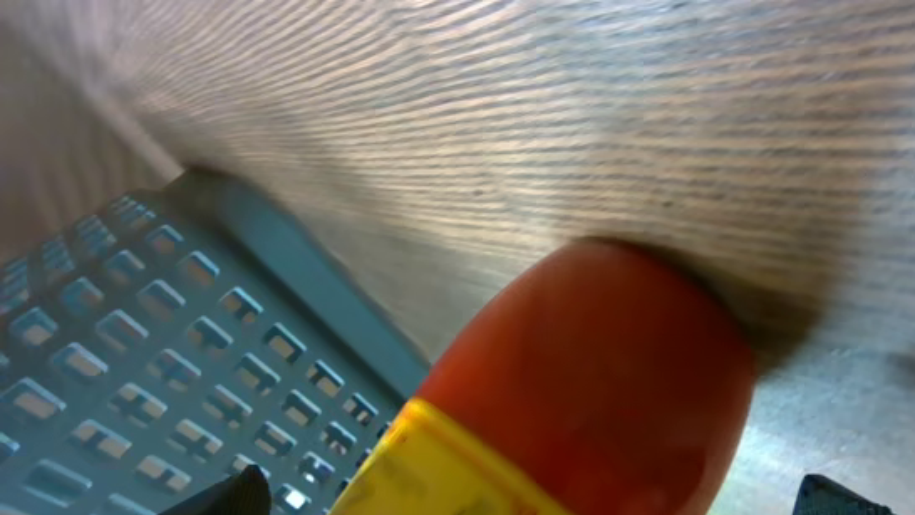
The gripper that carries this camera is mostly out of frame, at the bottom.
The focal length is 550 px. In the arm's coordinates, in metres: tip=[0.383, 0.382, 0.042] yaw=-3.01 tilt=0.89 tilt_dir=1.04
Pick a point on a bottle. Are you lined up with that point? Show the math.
Bottle: at (570, 421)
Going straight down, the gripper lands at: (682, 295)
Gap right in the picture ≈ -0.001 m
Gap up in the picture ≈ 0.017 m (measured in the arm's xy plane; from this camera angle, the point appears below the landing spot)
Picture right, in the arm's axes = (cos(yaw), sin(yaw)) = (cos(-3.01), sin(-3.01)) = (-0.991, -0.131)
Picture up, in the arm's axes = (-sin(yaw), cos(yaw)) = (0.131, -0.991)
Move = gap right * picture right + gap up * picture up = -0.001 * (-0.991, -0.131) + 0.017 * (0.131, -0.991) = (0.003, -0.017) m
Goal = tip + move = (0.383, 0.382) + (0.003, -0.017) = (0.386, 0.365) m
Length of the move = sqrt(0.003^2 + (-0.017)^2) = 0.017 m
Lined up (within 0.02 m)? 0.017 < 0.02, so yes
